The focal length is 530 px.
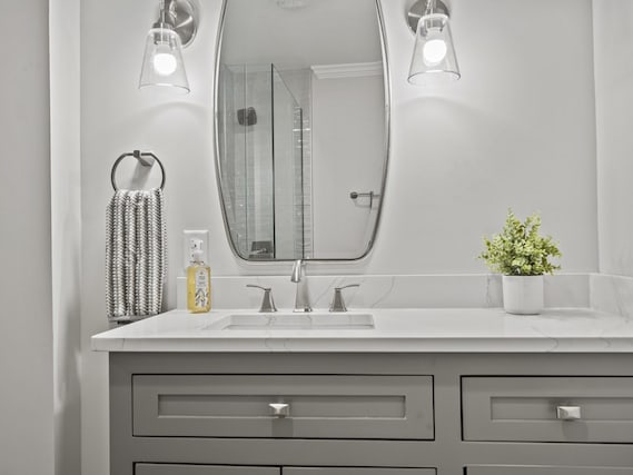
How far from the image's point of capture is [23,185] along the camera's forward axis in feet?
5.07

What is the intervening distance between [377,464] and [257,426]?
259 mm

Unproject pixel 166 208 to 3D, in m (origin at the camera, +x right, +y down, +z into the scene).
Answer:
(-0.47, -0.09, 1.67)

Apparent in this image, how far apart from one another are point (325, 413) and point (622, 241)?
35.9 inches

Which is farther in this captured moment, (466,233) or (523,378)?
(466,233)

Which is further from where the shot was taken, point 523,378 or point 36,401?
point 36,401

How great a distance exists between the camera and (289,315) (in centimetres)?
151

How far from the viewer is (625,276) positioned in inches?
53.2

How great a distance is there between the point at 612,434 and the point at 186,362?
88 centimetres

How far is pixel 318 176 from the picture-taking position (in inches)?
62.6

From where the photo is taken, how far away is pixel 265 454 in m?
1.10

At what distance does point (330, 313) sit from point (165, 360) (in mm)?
527

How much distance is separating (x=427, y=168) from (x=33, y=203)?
1.16 metres

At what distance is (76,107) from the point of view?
1.68 m

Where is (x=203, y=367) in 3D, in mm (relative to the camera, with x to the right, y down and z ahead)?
(-242, 278, 1129)

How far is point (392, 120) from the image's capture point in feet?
5.25

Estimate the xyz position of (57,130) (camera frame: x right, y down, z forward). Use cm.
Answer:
(-77, -32, 158)

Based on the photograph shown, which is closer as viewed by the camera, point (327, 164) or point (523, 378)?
point (523, 378)

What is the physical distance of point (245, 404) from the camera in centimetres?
112

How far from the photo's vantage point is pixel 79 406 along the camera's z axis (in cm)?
165

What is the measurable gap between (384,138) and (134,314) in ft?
2.97
